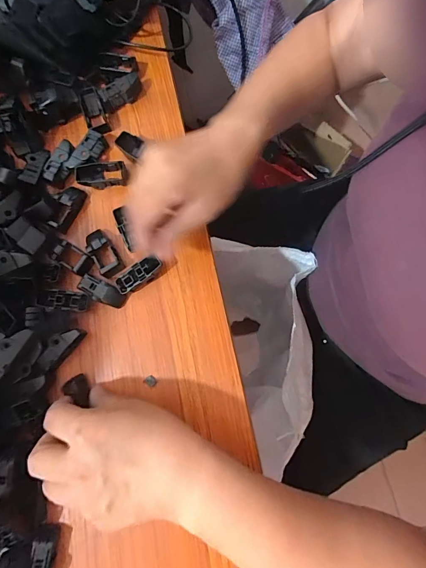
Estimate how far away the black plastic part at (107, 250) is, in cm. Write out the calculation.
Edges: (91, 232), (116, 274)
Physical size ≈ 4.8 cm
Size in pixels = sqrt((116 - 91)^2 + (274 - 232)^2) = 49 px
Focal length ≈ 330 px
Depth = focal length * physical size / size in pixels = 330 * 4.8 / 49 = 32.3 cm
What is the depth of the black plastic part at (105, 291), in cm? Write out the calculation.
Edges: (80, 279), (124, 304)
Physical size ≈ 4.7 cm
Size in pixels = sqrt((124 - 80)^2 + (304 - 279)^2) = 51 px
Depth = focal length * physical size / size in pixels = 330 * 4.7 / 51 = 30.4 cm
